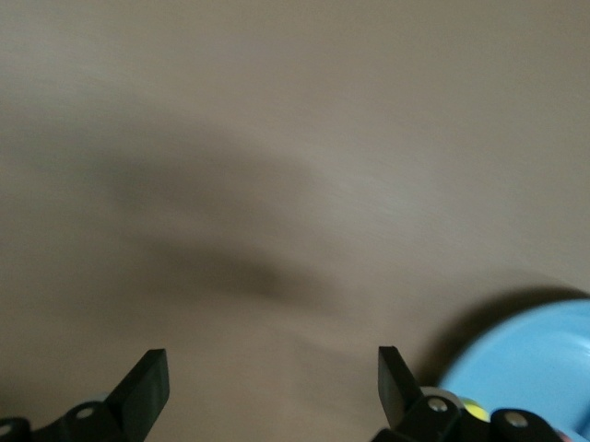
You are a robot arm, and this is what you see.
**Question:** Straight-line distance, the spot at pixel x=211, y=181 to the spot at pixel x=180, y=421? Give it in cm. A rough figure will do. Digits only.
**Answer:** 16

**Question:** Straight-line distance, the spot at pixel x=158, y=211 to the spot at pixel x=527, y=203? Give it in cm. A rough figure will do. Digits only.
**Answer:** 24

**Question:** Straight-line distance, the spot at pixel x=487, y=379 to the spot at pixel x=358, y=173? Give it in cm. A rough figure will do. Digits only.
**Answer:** 16

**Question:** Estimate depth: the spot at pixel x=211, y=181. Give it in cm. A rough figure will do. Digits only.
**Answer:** 22

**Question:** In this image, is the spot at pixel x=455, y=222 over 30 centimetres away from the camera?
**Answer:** no

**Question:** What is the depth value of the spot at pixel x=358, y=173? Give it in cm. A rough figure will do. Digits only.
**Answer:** 22

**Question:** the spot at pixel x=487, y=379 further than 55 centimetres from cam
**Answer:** no

